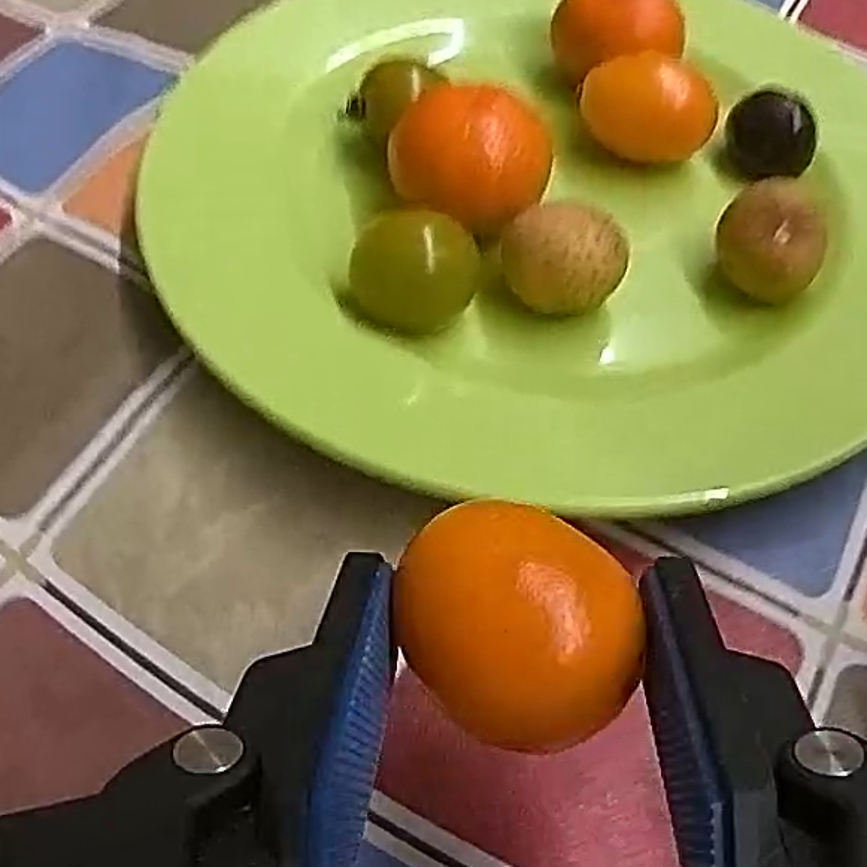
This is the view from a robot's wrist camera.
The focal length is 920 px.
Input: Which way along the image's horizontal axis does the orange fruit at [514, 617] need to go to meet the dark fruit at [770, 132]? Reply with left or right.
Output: right
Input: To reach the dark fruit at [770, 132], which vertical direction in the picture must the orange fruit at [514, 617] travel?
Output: up
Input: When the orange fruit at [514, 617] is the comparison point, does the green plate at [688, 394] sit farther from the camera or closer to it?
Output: farther
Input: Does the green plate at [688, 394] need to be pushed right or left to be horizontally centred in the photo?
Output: left
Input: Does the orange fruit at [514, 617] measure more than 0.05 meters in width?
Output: No
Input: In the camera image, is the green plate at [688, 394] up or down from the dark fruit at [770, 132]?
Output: down
